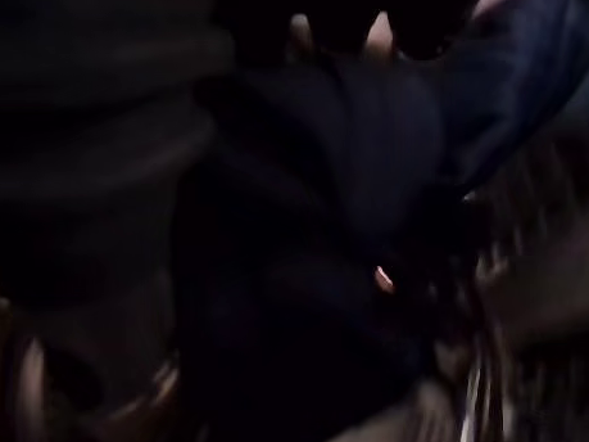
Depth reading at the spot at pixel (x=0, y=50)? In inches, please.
2.4
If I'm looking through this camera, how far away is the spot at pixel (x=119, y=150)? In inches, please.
2.8
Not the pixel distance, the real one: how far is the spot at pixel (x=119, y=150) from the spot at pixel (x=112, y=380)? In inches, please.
2.3
